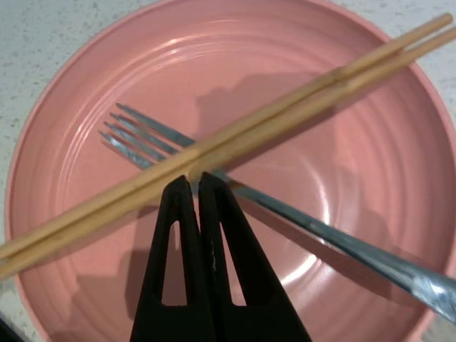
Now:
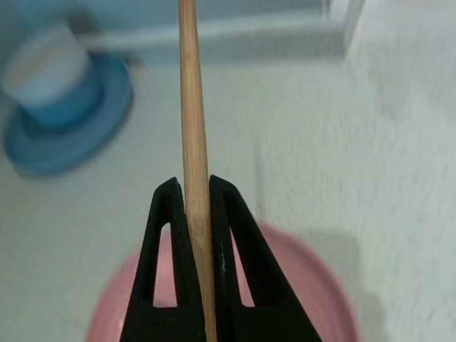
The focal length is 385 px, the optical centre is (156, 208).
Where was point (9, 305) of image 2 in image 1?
out of view
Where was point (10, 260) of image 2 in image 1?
out of view
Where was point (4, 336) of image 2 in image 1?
out of view
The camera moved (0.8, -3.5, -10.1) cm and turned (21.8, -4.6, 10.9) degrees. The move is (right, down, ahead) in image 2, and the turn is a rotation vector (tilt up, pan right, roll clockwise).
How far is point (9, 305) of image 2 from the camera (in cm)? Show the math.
Match in image 1: out of view, so can't triangulate
Depth by eye ≈ 37.3 cm
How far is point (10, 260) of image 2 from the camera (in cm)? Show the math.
Match in image 1: out of view, so can't triangulate
Depth by eye ≈ 40.3 cm
